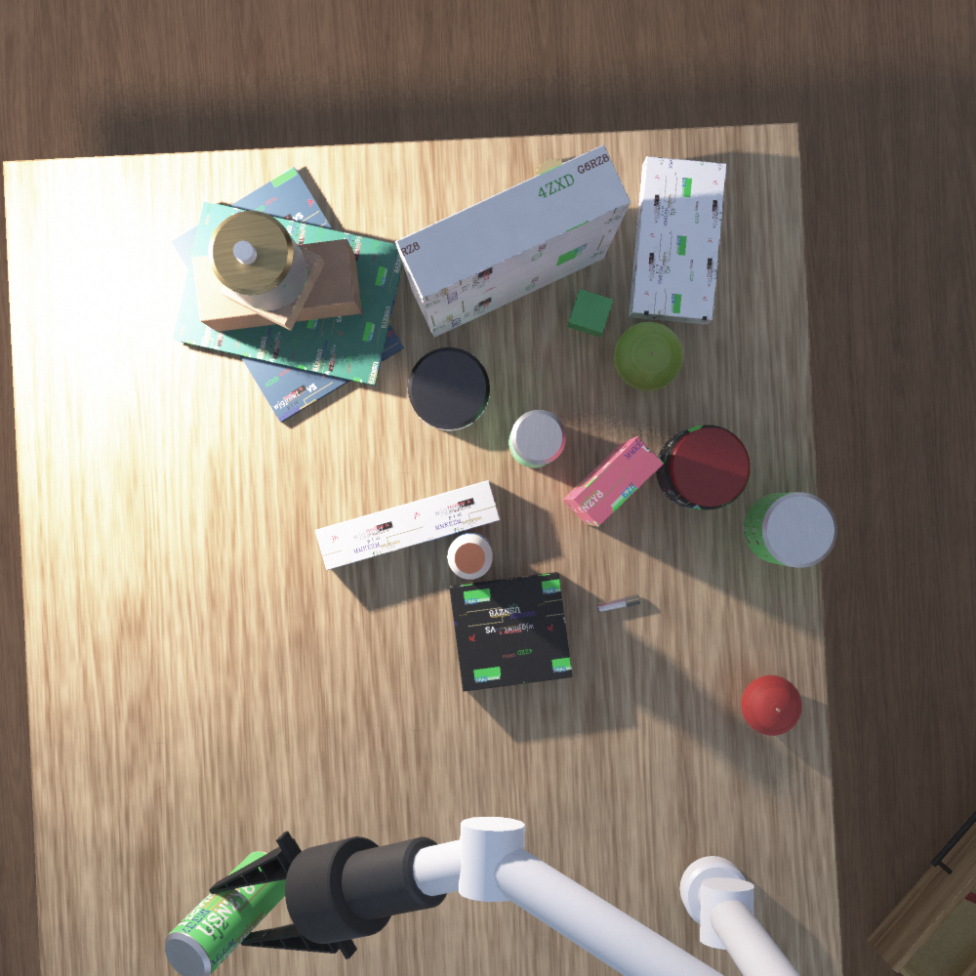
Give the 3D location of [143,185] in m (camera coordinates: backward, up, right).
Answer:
(-1.518, 0.319, -0.363)

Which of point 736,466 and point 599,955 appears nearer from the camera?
point 599,955

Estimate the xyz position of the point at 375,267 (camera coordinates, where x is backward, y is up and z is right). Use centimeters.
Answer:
(-149.3, 22.8, -11.7)

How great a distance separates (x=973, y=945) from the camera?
242.8 cm

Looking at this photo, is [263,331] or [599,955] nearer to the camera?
[599,955]

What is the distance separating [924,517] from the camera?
244.6 cm

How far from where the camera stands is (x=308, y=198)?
4.944 feet

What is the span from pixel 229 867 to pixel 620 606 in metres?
0.493

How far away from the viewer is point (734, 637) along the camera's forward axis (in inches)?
59.63

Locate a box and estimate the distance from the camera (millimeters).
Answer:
(510, 631), 1480 millimeters

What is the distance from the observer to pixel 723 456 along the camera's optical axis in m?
1.412

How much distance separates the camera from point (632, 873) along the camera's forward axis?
1512 mm

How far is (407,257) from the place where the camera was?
4.034ft

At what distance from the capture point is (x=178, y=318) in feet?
4.895

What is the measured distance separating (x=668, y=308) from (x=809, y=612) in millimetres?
353

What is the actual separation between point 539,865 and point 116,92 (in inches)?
69.57

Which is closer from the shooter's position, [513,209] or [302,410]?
[513,209]

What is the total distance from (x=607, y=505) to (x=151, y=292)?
0.546 meters
